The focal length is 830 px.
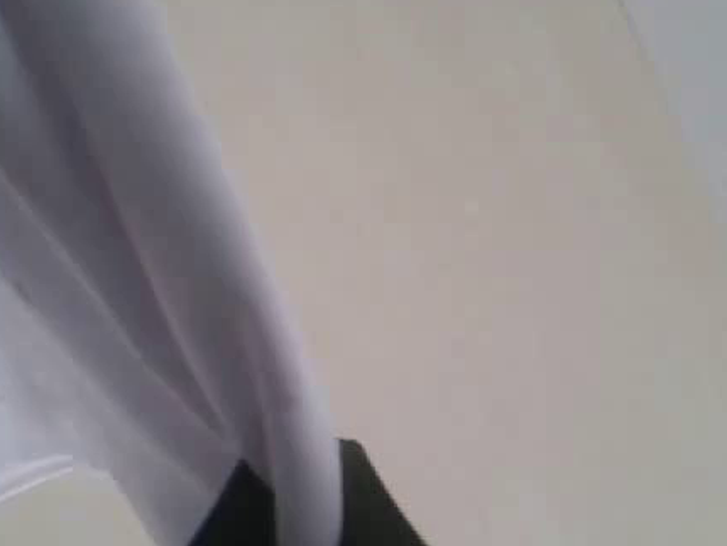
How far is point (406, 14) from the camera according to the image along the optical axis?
12.34 inches

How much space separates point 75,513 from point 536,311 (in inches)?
7.86

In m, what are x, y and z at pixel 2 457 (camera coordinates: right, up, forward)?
(-0.098, -0.050, 0.221)

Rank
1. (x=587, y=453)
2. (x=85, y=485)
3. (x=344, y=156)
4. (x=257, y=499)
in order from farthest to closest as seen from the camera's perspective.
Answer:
(x=587, y=453) > (x=344, y=156) > (x=85, y=485) > (x=257, y=499)

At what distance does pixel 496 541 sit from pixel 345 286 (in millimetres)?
122

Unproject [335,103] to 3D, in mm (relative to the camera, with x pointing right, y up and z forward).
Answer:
(-10, 59, 292)

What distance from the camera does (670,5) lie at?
0.354 m

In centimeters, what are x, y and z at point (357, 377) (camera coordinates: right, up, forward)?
(-0.2, -3.7, 29.4)

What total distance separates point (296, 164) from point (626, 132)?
0.596ft

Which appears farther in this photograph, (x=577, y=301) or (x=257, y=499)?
(x=577, y=301)

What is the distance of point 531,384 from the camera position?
0.347m

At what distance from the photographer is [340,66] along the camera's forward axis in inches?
11.57

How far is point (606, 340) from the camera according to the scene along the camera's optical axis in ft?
1.234

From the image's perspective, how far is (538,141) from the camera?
35.5 centimetres

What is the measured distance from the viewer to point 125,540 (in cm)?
24.5

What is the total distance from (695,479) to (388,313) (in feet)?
0.659

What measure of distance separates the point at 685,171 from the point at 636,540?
169 millimetres

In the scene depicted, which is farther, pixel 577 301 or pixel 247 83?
pixel 577 301

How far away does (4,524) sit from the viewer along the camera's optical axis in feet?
0.733

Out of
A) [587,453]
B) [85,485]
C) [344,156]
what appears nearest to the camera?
[85,485]

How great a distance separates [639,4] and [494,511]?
0.716 ft

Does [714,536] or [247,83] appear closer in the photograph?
[247,83]

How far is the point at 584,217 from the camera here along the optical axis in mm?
371
